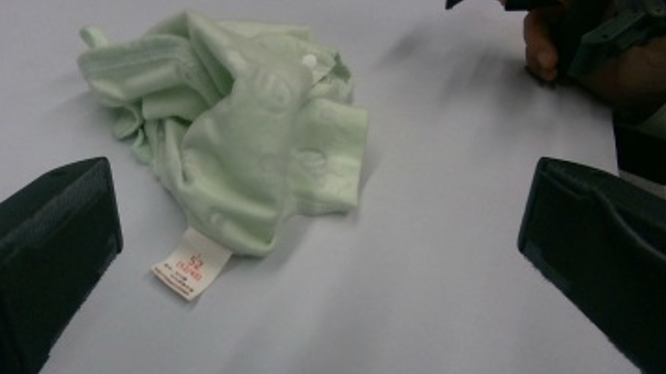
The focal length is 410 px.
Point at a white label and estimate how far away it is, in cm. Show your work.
Location: (189, 264)
Edges: (171, 287), (212, 241)
Span in pixels = √((212 - 171)² + (287 - 241)²) = 62 px
Real span ≈ 2.5 cm
Distance = focal length × real span / span in pixels = 410 × 2.5 / 62 = 16.5 cm
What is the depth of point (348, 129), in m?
0.200
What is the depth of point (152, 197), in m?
0.178
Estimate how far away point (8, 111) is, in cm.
20.2
